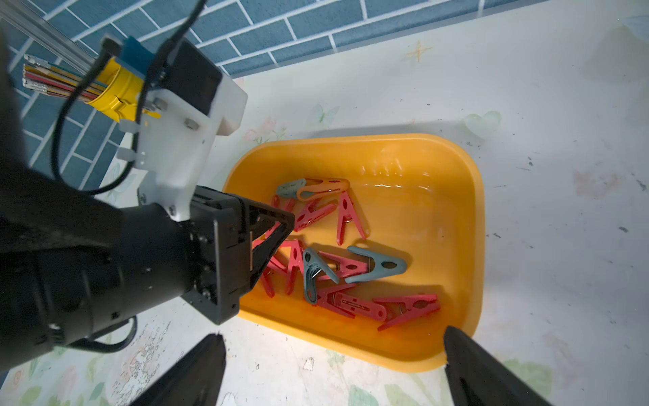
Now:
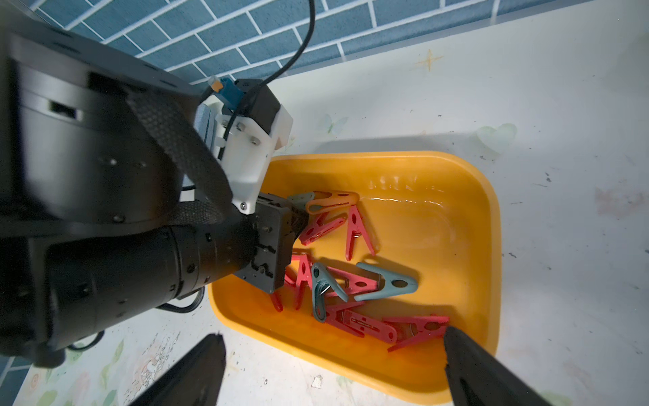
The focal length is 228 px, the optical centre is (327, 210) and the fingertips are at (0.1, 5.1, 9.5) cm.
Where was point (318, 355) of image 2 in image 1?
[311, 332]
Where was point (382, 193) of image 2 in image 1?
[372, 178]
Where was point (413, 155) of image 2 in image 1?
[401, 137]
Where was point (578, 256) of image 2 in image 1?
[558, 235]
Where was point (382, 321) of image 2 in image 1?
[372, 301]
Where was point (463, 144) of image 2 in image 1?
[450, 132]
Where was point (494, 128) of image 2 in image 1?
[480, 115]
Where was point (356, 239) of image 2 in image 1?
[347, 224]
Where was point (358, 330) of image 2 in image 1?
[348, 311]
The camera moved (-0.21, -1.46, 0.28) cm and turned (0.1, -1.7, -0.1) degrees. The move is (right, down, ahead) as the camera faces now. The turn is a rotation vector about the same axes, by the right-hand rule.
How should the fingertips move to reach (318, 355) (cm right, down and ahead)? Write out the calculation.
Match in image 1: (311, 332)
Lens distortion: small, but non-square pixels can throw off triangulation
Depth by eye: about 18.3 cm
Right of the camera: about -0.7 cm
Down from the camera: about 10.8 cm
Offset = (right, down, depth) - fingertips = (-0.7, 10.8, 18.3) - (0.1, 5.1, 9.5) = (-0.8, 5.7, 8.8) cm
Would the fingertips close on that exact spot? no
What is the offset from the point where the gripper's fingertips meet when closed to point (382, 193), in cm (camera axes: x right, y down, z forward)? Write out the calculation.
Match in image 1: (372, 178)
Lens distortion: small, but non-square pixels can throw off triangulation
Depth by eye: about 25.3 cm
Right of the camera = (x - centre x) * depth / focal length = (382 - 327) * 25.3 / 228 = 6.1 cm
Down from the camera = (y - centre y) * depth / focal length = (193 - 210) * 25.3 / 228 = -1.9 cm
Offset = (right, down, depth) - fingertips = (6.1, -1.9, 25.3) - (0.1, 5.1, 9.5) = (6.0, -7.0, 15.8) cm
Would the fingertips close on that exact spot? no
